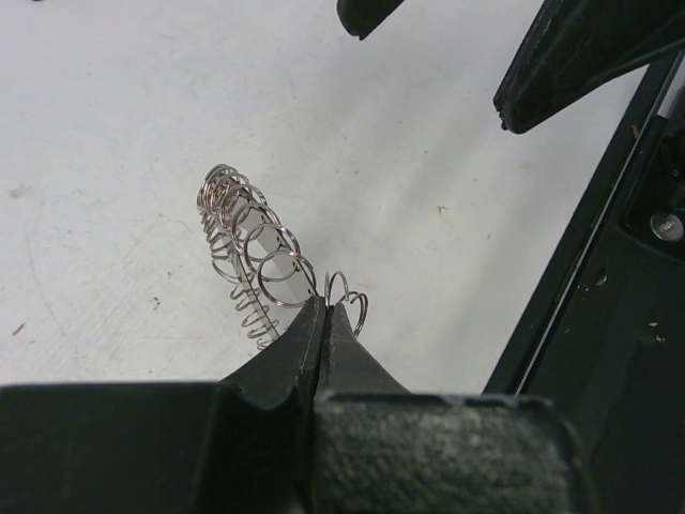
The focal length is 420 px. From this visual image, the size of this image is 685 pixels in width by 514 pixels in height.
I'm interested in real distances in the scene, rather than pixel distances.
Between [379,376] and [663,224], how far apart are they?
417 millimetres

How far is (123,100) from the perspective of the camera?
0.42 m

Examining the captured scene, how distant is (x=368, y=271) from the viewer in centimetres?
36.6

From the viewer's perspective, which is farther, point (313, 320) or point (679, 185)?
point (679, 185)

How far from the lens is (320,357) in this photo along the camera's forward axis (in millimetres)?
95

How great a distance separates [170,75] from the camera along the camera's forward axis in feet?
1.41

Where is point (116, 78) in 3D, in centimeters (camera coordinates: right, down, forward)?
(-22.9, -18.7, 42.6)

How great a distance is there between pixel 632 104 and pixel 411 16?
252 mm

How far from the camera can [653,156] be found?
0.41 metres

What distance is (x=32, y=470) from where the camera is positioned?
0.098 feet

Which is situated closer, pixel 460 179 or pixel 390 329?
pixel 390 329

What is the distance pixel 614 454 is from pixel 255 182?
37.4cm

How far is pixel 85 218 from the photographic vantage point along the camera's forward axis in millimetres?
376

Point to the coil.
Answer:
(248, 241)

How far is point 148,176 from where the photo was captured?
1.282 ft

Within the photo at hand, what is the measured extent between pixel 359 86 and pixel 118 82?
246 mm

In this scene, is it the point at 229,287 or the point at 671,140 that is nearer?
the point at 229,287

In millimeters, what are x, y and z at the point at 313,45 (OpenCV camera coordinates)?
(-29, -230, 446)
